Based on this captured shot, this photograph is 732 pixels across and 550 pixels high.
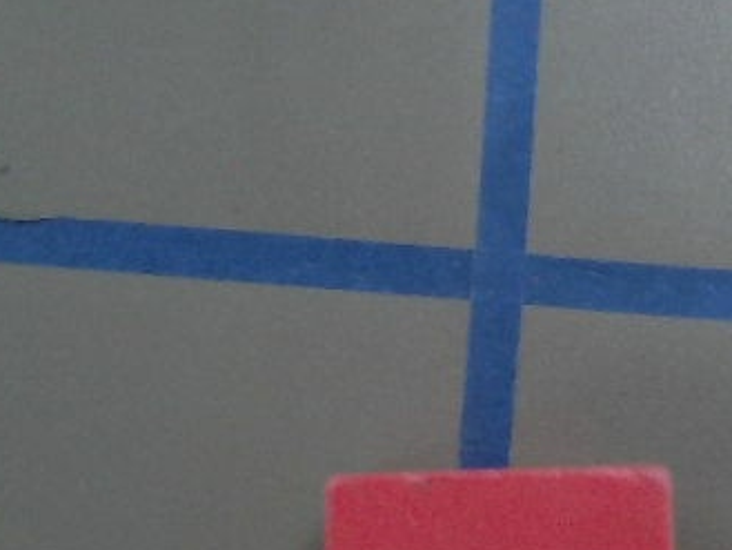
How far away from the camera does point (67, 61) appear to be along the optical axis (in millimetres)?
215

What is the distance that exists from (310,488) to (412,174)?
6.4 cm

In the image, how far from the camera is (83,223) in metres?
0.209

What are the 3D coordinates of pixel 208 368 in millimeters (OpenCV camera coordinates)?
(-30, 18, 201)

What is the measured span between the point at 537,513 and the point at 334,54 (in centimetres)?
10.6

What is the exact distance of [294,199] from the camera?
0.205 m

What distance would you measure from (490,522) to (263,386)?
2.69 inches

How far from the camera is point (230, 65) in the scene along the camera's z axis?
0.692 ft

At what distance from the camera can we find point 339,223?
20.3 cm

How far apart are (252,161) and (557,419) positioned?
78mm

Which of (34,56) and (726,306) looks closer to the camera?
(726,306)

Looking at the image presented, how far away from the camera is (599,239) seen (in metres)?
0.197

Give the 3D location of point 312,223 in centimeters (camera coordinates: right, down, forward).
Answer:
(-1.0, -1.0, 20.4)

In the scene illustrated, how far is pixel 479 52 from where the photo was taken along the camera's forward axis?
206mm

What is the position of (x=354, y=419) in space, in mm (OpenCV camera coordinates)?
(-2, 28, 196)

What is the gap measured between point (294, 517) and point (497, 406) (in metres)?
0.044

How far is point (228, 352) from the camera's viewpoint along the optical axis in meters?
0.201

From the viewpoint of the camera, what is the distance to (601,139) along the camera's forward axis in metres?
0.201

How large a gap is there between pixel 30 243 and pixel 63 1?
0.162ft

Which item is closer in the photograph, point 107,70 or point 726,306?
point 726,306
